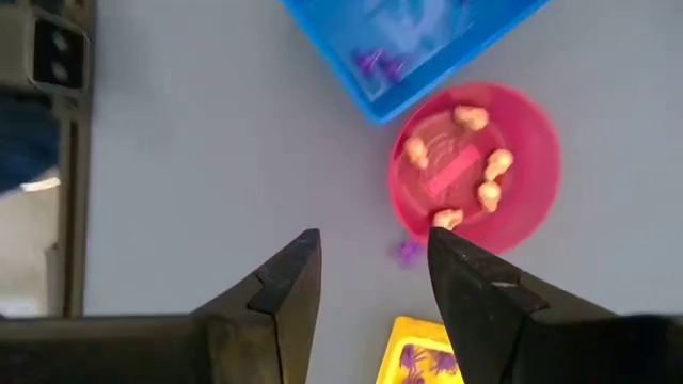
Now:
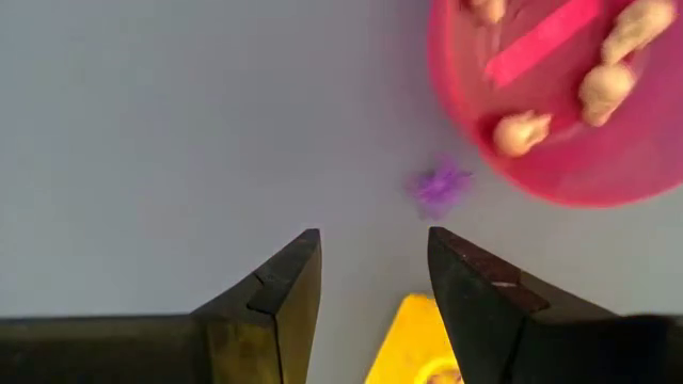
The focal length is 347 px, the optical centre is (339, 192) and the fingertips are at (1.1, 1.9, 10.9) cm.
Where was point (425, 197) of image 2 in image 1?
[401, 256]
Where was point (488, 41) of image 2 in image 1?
[422, 175]
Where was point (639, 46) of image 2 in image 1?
[500, 173]
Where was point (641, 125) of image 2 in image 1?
[513, 211]
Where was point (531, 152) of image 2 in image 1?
[455, 228]
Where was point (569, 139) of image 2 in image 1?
[476, 220]
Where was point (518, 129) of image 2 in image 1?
[443, 218]
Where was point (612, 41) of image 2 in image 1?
[487, 171]
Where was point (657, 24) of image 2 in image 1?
[504, 163]
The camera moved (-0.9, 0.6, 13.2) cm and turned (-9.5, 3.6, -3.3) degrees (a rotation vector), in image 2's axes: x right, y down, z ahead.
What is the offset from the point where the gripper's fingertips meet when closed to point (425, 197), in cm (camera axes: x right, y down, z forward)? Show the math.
In image 1: (401, 256)
Lens distortion: small
With the camera's turn undone = (401, 256) rotated by (9.5, -3.6, 3.3) degrees = (376, 200)
Shift in x = 376 - 425 = -49 px
Pixels from centre = 376 - 339 = 37 px
Depth = (focal length × move right - pixels from centre × move ahead) / shift = (347 × (-0.9) - 37 × 13.2) / (-49) = (-312.3 - 488.4) / (-49) = -800.7 / (-49) = 16.3 cm
Right of the camera = (x - centre x) × depth / focal length = (425 - 339) × 16.3 / 347 = 4.0 cm
Down from the camera = (y - centre y) × depth / focal length = (197 - 192) × 16.3 / 347 = 0.2 cm
From the fingertips = (right, down, depth) - fingertips = (4.0, 0.2, 16.3) - (1.1, 1.9, 10.9) = (2.9, -1.7, 5.4) cm
Is that point where the fingertips would close? no
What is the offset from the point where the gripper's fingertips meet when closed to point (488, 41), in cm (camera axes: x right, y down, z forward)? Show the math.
In image 1: (422, 175)
Lens distortion: small
With the camera's turn undone = (422, 175) rotated by (9.5, -3.6, 3.3) degrees = (403, 121)
Shift in x = 403 - 488 = -85 px
Pixels from centre = 403 - 339 = 64 px
Depth = (focal length × move right - pixels from centre × move ahead) / shift = (347 × (-0.9) - 64 × 13.2) / (-85) = (-312.3 - 844.8) / (-85) = -1157.1 / (-85) = 13.6 cm
Right of the camera = (x - centre x) × depth / focal length = (488 - 339) × 13.6 / 347 = 5.8 cm
Down from the camera = (y - centre y) × depth / focal length = (41 - 192) × 13.6 / 347 = -5.9 cm
From the fingertips = (right, down, depth) - fingertips = (5.8, -5.9, 13.6) - (1.1, 1.9, 10.9) = (4.7, -7.8, 2.7) cm
Is that point where the fingertips would close? no
